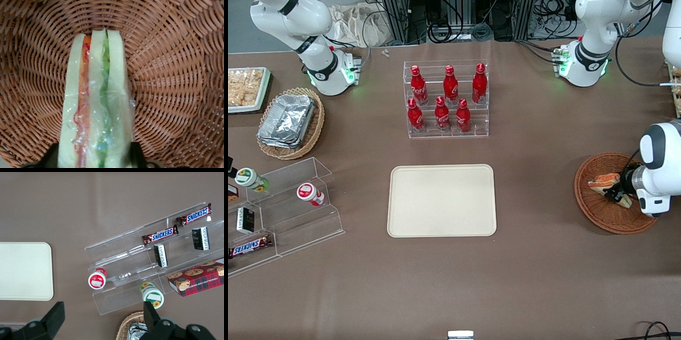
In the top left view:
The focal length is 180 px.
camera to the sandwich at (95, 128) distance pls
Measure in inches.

5.3 in.

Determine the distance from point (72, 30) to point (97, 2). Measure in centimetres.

3.9 cm.

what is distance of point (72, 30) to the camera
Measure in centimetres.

18.9 cm.

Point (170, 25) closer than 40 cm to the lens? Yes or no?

Yes.

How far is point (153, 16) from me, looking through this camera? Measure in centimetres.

17.0 cm.

